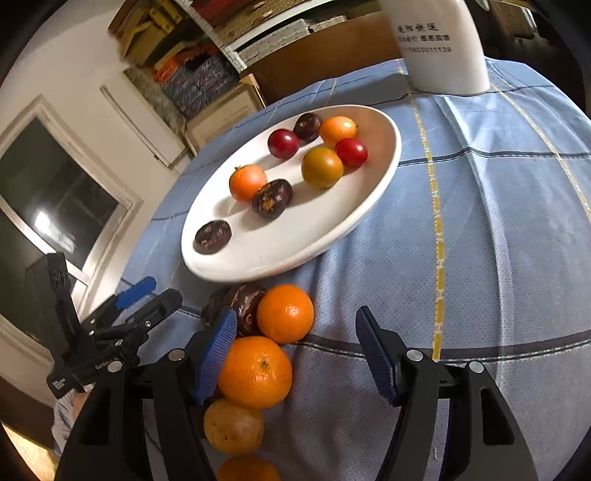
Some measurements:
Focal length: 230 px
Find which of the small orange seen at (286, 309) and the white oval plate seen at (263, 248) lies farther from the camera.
the white oval plate

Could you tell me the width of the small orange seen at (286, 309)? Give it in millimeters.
approximately 34mm

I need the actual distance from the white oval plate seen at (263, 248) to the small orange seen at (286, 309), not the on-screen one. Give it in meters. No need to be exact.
approximately 0.09m

